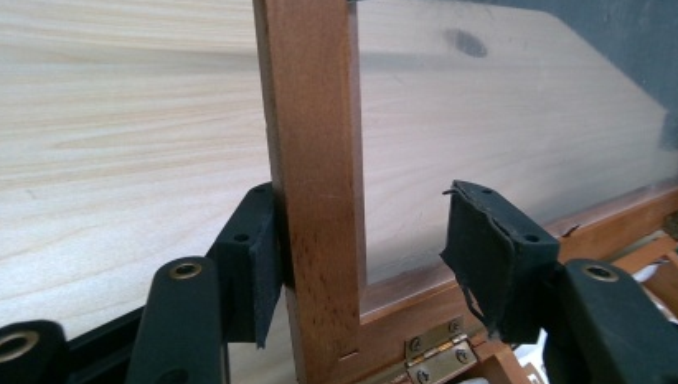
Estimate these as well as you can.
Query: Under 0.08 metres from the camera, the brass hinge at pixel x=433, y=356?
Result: no
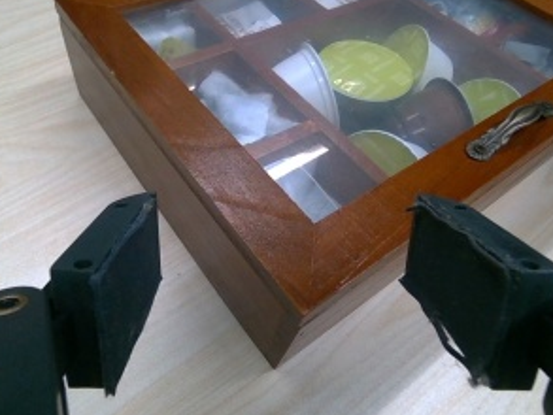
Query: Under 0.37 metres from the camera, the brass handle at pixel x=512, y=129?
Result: yes
